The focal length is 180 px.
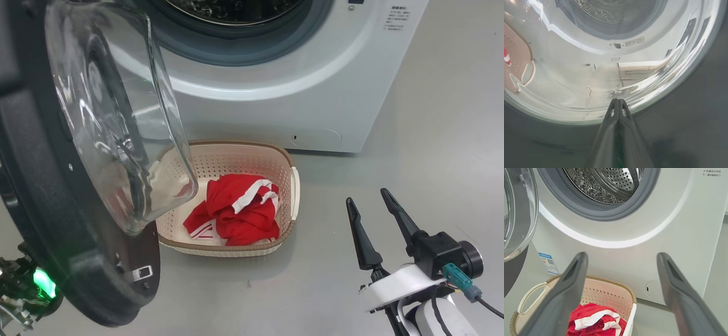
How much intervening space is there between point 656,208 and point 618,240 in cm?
14.1

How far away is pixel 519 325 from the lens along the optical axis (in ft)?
1.370

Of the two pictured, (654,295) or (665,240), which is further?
(654,295)

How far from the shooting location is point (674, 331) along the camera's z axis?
50.5 cm

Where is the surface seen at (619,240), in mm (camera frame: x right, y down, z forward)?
(10, -30, 472)

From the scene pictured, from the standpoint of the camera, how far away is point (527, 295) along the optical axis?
45.7 centimetres

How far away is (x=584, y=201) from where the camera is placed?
1.620ft

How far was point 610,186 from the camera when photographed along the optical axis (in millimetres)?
749

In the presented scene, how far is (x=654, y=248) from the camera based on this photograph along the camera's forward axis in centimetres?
42.1

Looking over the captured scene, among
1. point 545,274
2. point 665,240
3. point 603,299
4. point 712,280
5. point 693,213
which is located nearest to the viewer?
point 693,213

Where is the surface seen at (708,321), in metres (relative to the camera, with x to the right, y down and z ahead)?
(0.033, 0.025, 0.065)

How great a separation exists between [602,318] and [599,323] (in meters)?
0.017

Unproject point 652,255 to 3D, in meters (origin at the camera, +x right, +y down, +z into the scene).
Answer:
(0.089, 0.009, 0.439)

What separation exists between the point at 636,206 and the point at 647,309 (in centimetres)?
33.9

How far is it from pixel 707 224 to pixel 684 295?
30.9 cm

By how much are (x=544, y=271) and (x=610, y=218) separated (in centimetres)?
47.2

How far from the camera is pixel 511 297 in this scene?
2.205 feet

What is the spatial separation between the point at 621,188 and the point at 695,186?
0.484m

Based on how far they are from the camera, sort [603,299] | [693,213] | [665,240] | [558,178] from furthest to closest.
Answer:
[603,299] → [558,178] → [665,240] → [693,213]

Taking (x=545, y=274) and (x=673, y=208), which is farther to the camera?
(x=545, y=274)

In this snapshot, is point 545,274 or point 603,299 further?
point 545,274

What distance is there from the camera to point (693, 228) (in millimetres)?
352

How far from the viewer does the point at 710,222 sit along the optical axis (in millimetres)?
332
